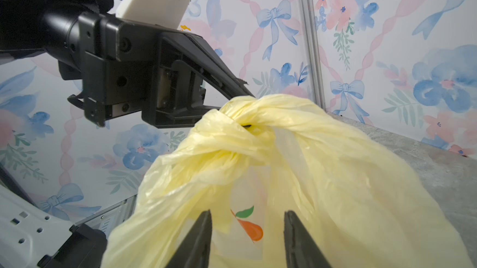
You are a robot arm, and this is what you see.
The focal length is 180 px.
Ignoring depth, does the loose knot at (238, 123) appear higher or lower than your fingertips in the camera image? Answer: Higher.
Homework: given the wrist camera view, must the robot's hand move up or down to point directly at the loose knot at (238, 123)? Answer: Up.
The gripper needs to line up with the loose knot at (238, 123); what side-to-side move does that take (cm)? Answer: Left: 0.9 cm.
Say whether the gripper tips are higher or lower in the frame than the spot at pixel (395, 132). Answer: Lower.
